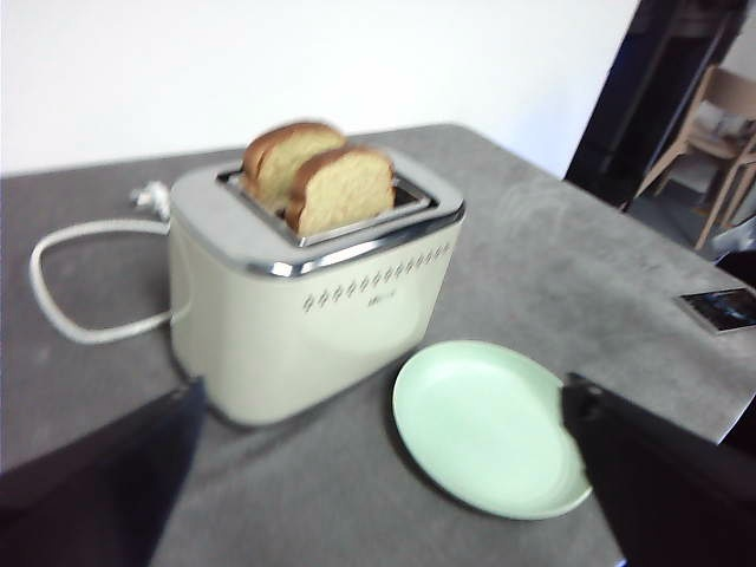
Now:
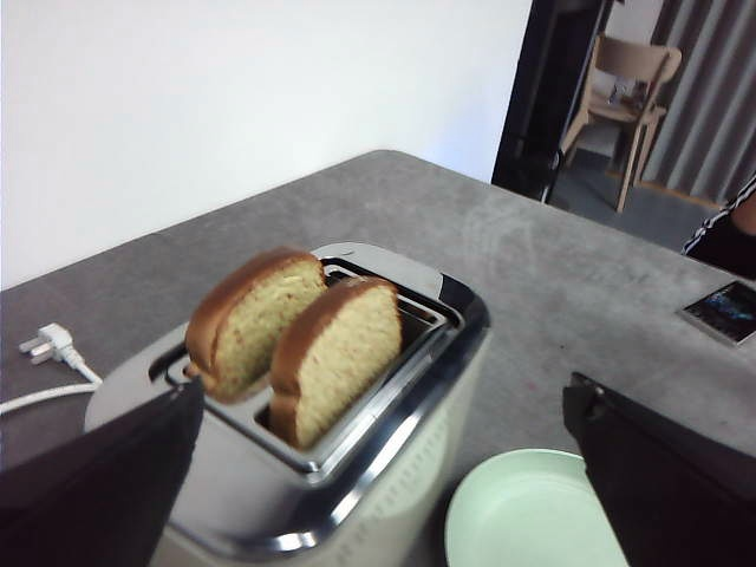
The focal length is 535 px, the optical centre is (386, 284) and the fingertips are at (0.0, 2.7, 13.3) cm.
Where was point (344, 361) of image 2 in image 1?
[342, 199]
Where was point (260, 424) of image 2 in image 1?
[278, 216]
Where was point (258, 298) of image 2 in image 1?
[295, 143]
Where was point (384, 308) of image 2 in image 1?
[380, 175]
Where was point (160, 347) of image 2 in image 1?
[226, 166]
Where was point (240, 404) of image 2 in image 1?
[268, 204]
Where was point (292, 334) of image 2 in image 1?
[309, 163]
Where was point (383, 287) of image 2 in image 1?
[382, 158]
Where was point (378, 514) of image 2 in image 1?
[338, 292]
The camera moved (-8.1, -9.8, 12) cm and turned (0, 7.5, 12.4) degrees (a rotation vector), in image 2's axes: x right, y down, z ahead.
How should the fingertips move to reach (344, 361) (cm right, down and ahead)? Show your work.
Match in image 1: (342, 199)
Lens distortion: small
Corrected for the turn = (342, 199) rotated by (0, -7.5, -12.4) degrees = (253, 216)
Parallax in y = 216 - 361 = -145 px
Pixels from centre = 216 - 284 = -68 px
Depth = (focal length · move down - pixels from centre · move ahead) / parallax = (535 · (-9.8) - (-68) · 12) / (-145) = (-5243 - (-816)) / (-145) = -4427 / (-145) = 30.5 cm
Right of the camera = (x - centre x) · depth / focal length = (344 - 386) · 30.5 / 535 = -2.4 cm
Down from the camera = (y - centre y) · depth / focal length = (361 - 284) · 30.5 / 535 = 4.4 cm
Offset = (right, down, depth) - fingertips = (-2.4, 4.4, 30.5) - (0.0, 2.7, 13.3) = (-2.4, 1.7, 17.2) cm
Would closing now pinch that exact spot? no
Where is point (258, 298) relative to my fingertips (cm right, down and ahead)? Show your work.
Match in image 1: (295, 143)
Lens distortion: small
Corrected for the turn = (295, 143) rotated by (0, -7.5, -12.4) degrees = (192, 169)
Parallax in y = 169 - 298 = -129 px
Pixels from centre = 169 - 284 = -115 px
Depth = (focal length · move down - pixels from centre · move ahead) / parallax = (535 · (-9.8) - (-115) · 12) / (-129) = (-5243 - (-1380)) / (-129) = -3863 / (-129) = 29.9 cm
Right of the camera = (x - centre x) · depth / focal length = (258 - 386) · 29.9 / 535 = -7.2 cm
Down from the camera = (y - centre y) · depth / focal length = (298 - 284) · 29.9 / 535 = 0.8 cm
Offset = (right, down, depth) - fingertips = (-7.2, 0.8, 29.9) - (0.0, 2.7, 13.3) = (-7.2, -1.9, 16.6) cm
Would closing now pinch that exact spot? no
